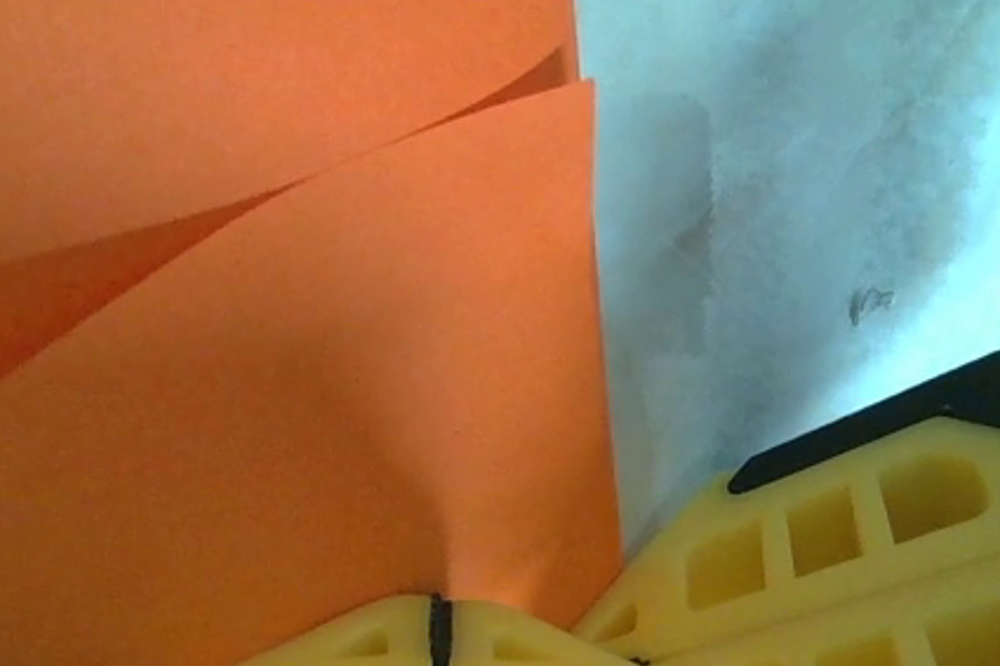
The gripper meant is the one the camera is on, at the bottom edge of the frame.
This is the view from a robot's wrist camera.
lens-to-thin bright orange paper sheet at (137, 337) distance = 62mm
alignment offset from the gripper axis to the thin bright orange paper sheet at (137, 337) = left by 21mm, up by 43mm
